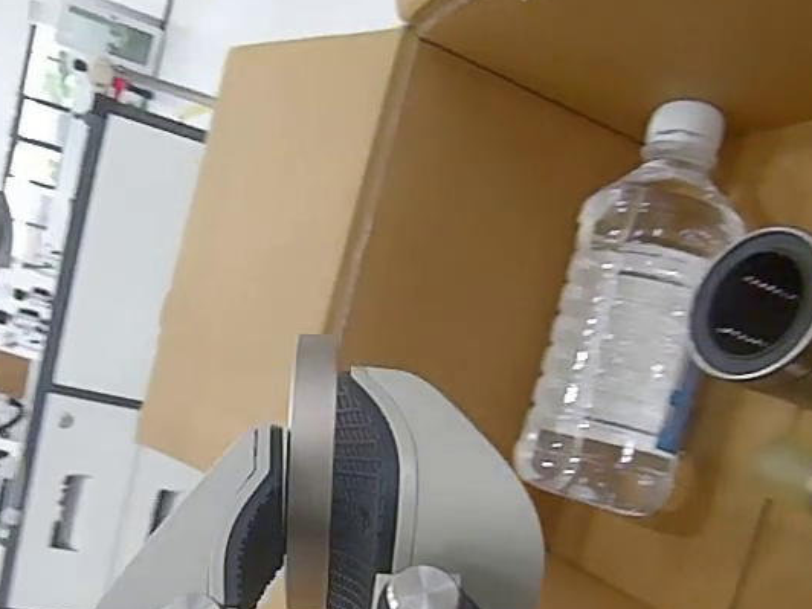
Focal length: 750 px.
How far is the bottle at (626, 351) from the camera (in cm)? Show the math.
Physical span ≈ 18.0 cm
Edges: (585, 503), (695, 101)
Span in pixels = √((695 - 585)² + (503 - 101)²) = 417 px
Depth = focal length · physical span / span in pixels = 750 · 18.0 / 417 = 32.4 cm
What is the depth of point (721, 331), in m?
0.254
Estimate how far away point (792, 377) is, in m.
0.237
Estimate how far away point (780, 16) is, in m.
0.241
